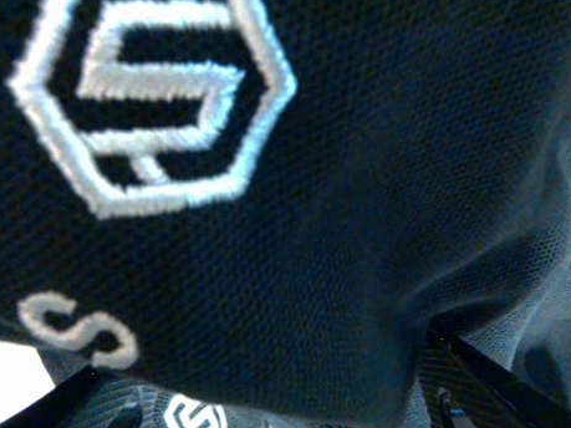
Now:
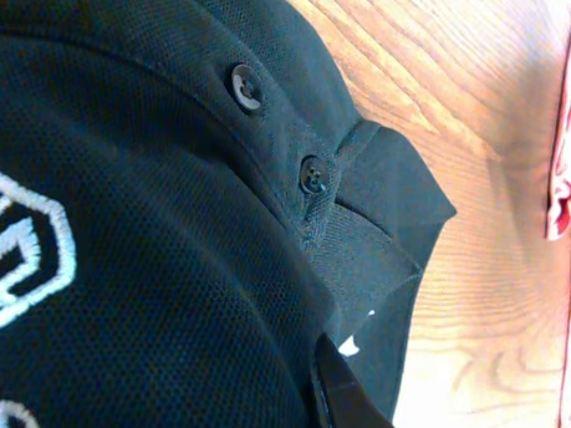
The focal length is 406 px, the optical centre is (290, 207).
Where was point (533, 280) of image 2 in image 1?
out of view
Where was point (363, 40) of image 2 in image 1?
out of view
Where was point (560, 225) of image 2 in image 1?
out of view
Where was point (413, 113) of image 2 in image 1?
out of view
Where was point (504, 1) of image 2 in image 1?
out of view
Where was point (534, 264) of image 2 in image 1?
out of view
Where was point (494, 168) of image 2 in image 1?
out of view
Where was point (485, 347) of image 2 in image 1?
out of view
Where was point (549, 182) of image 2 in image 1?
out of view
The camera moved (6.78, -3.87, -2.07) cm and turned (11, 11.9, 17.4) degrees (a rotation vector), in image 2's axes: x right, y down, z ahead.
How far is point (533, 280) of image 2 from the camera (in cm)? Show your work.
Same point in image 1: out of view, so can't triangulate
Depth by eye ≈ 47.7 cm
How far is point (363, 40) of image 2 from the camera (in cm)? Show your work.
Same point in image 1: out of view, so can't triangulate
Depth by eye ≈ 23.9 cm
